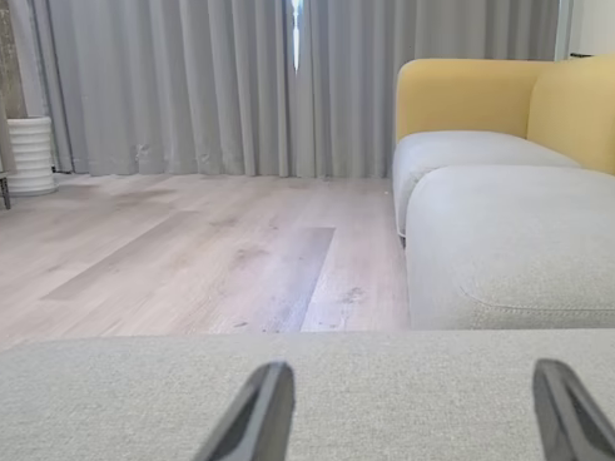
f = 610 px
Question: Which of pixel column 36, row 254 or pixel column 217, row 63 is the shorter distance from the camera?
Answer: pixel column 36, row 254

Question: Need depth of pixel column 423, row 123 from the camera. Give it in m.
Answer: 2.86

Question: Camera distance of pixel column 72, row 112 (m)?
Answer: 3.96

